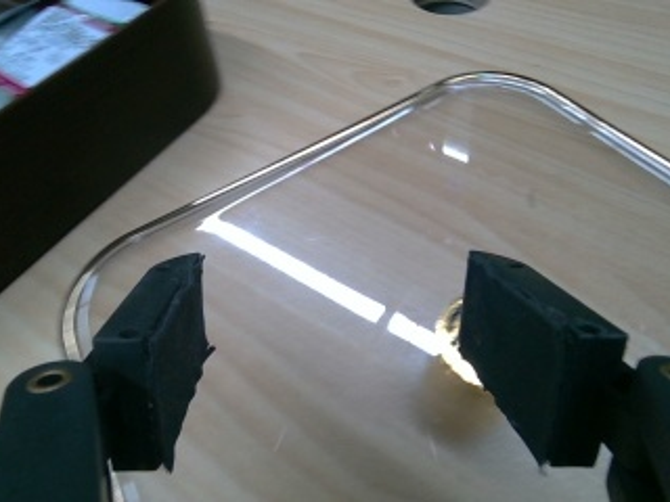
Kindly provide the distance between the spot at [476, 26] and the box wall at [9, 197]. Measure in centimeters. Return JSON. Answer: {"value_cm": 26.7}
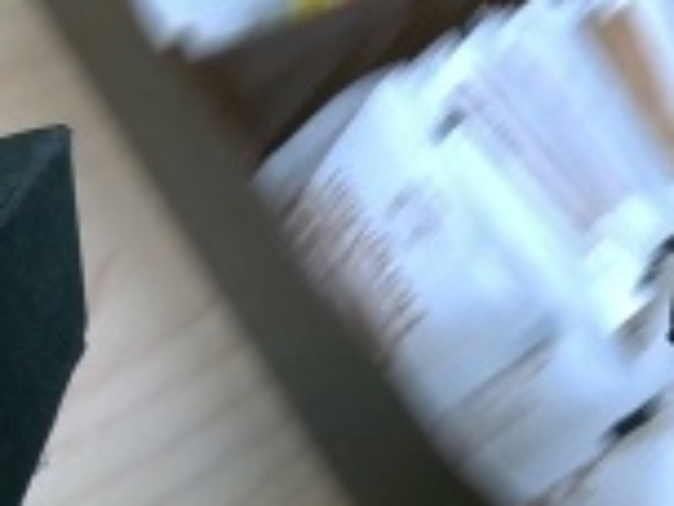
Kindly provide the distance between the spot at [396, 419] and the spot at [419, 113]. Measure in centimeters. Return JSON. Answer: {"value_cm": 7.4}
